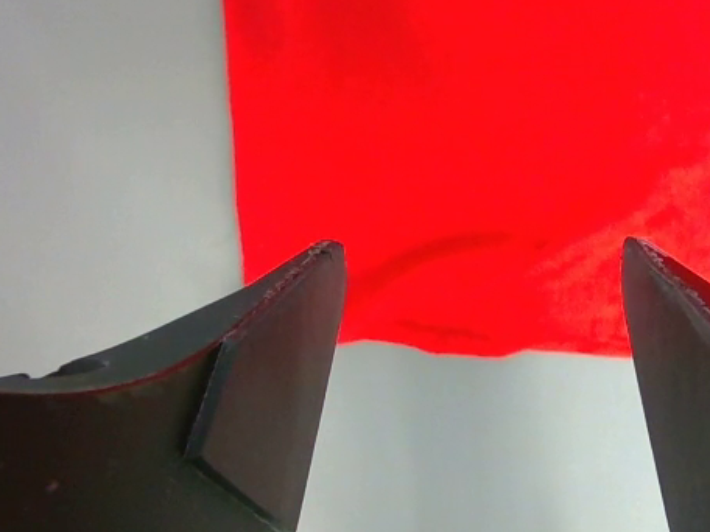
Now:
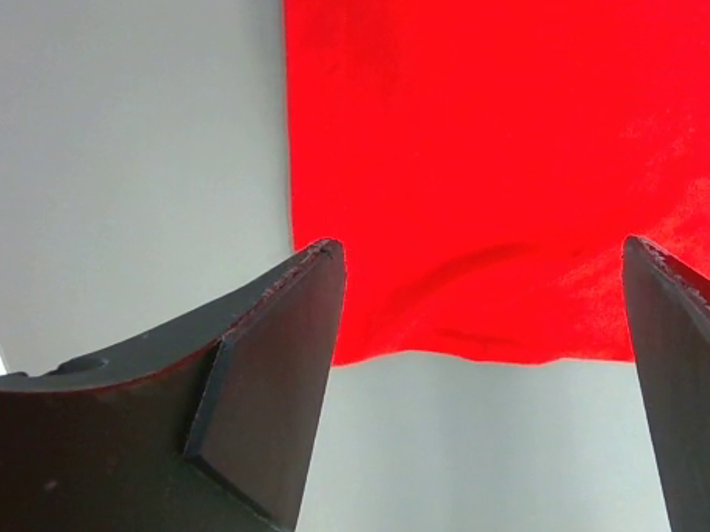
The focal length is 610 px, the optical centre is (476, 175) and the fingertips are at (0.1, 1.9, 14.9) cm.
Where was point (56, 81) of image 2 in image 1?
out of view
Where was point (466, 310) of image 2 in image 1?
[424, 301]
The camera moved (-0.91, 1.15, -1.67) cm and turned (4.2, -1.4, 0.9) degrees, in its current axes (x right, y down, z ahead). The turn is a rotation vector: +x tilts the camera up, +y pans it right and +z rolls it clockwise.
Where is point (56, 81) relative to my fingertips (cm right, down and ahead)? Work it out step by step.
Same point in image 1: out of view, so can't triangulate
Depth by eye ≈ 22.5 cm
Right of the camera ≈ -15.7 cm
Down from the camera ≈ -3.5 cm
Offset = (right, down, depth) - fingertips = (-15.7, -3.5, 22.5) - (0.1, 1.9, 14.9) = (-15.8, -5.4, 7.6) cm
Is that point where the fingertips would close? no
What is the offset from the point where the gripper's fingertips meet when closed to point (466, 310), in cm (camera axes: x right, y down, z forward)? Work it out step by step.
Same point in image 1: (424, 301)
Lens distortion: small
Corrected for the turn = (424, 301) rotated by (-4.2, 1.4, -0.9) degrees = (441, 349)
Shift in y = 349 - 310 = 39 px
Pixels from centre = 349 - 175 = 174 px
Depth = (focal length × move down - pixels from centre × move ahead) / shift = (610 × 1.15 - 174 × (-1.67)) / 39 = (701.5 - (-290.58)) / 39 = 992.08 / 39 = 25.4 cm
Right of the camera = (x - centre x) × depth / focal length = (466 - 476) × 25.4 / 610 = -0.4 cm
Down from the camera = (y - centre y) × depth / focal length = (310 - 175) × 25.4 / 610 = 5.6 cm
Offset = (right, down, depth) - fingertips = (-0.4, 5.6, 25.4) - (0.1, 1.9, 14.9) = (-0.5, 3.7, 10.5) cm
Is that point where the fingertips would close? no
